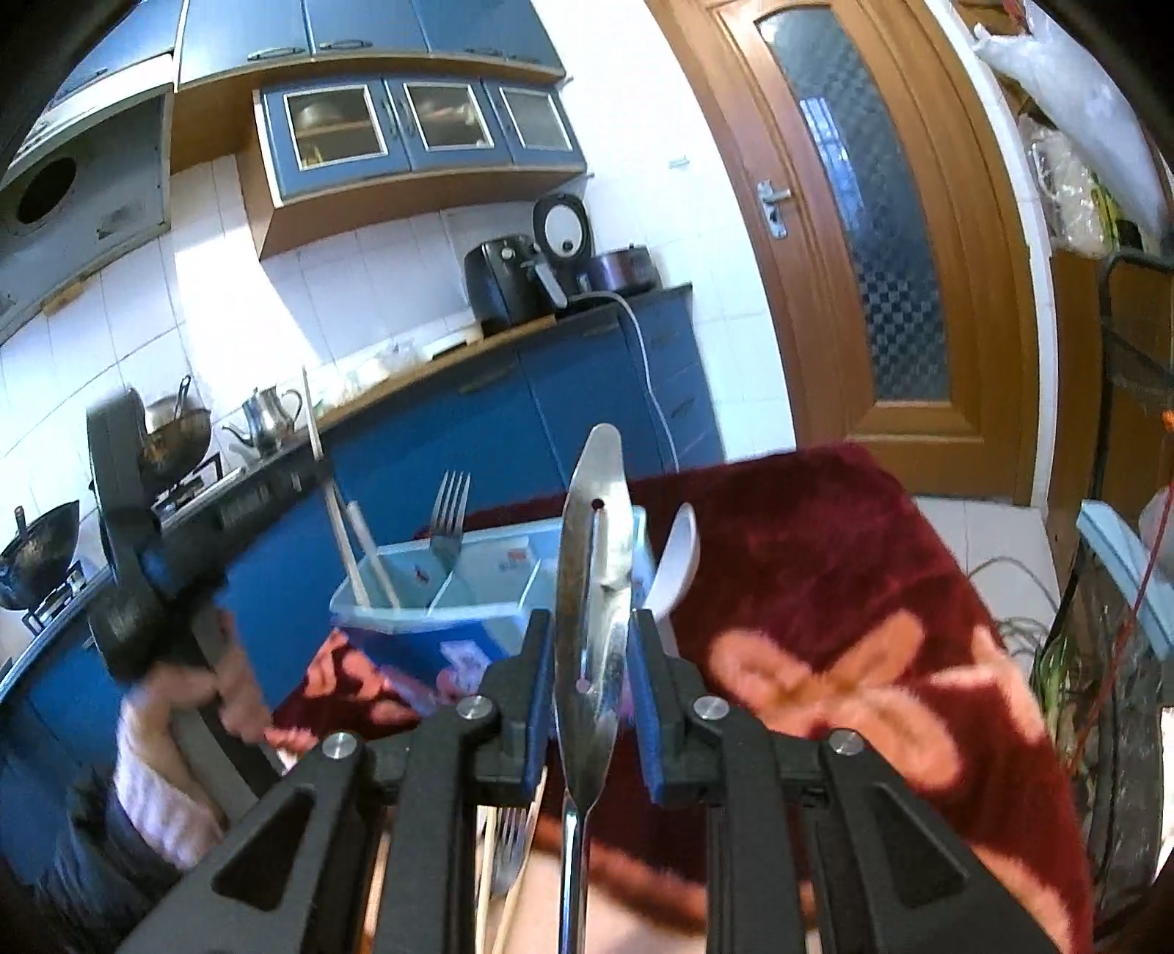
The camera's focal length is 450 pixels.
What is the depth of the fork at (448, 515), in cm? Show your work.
Real size ≈ 5.7 cm
Opposite edges: (441, 563), (455, 471)
Apparent size = sqrt((455 - 441)^2 + (563 - 471)^2) = 93 px
Distance = focal length * real size / apparent size = 450 * 5.7 / 93 = 27.6 cm
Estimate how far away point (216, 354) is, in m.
0.809
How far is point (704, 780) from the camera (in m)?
0.067
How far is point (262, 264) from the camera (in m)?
0.853
